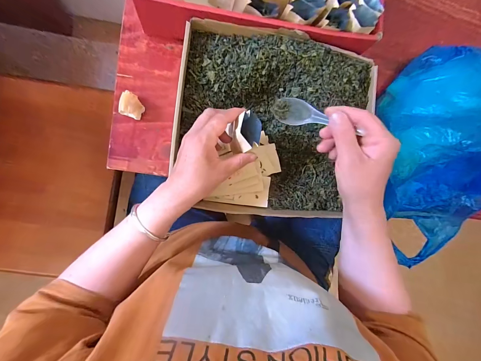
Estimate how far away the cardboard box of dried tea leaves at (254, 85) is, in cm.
40.5
